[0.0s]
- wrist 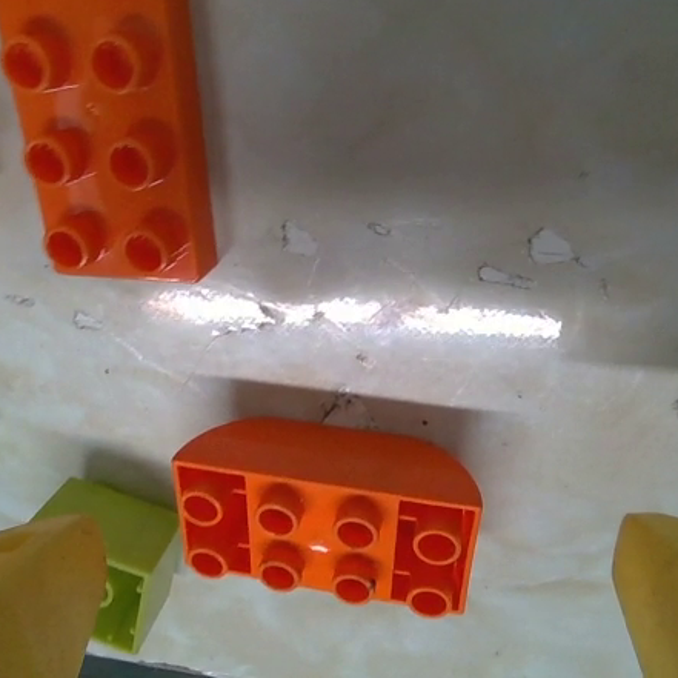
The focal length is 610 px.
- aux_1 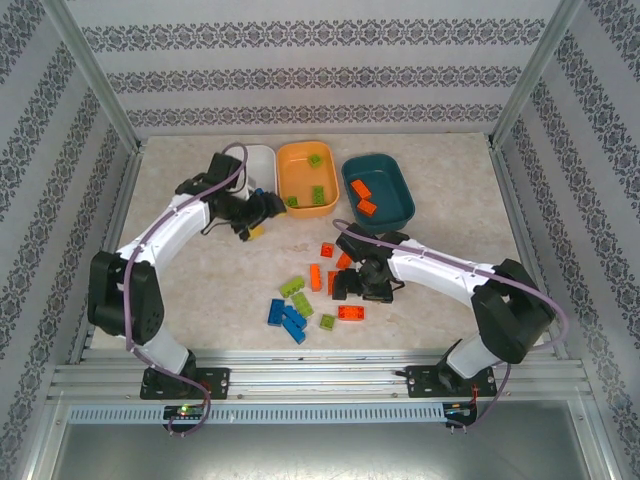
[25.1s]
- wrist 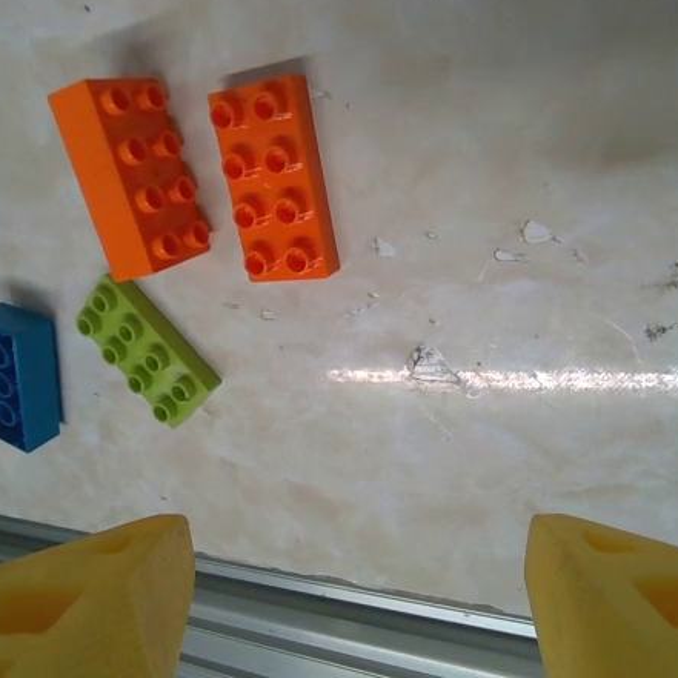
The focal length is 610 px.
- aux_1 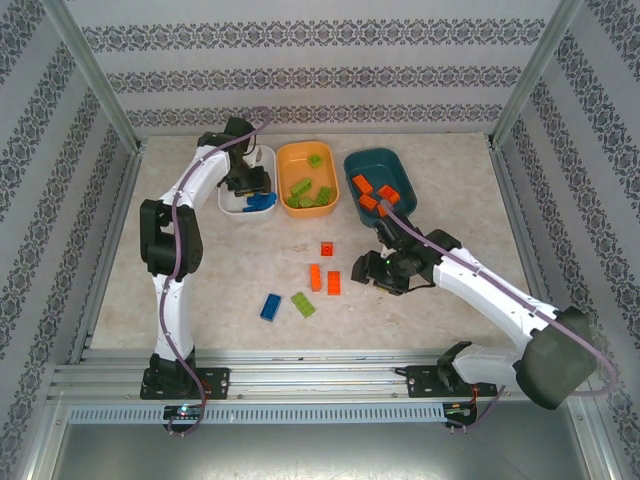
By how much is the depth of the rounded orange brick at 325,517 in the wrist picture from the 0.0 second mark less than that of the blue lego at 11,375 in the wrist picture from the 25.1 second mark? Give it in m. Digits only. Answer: 0.151
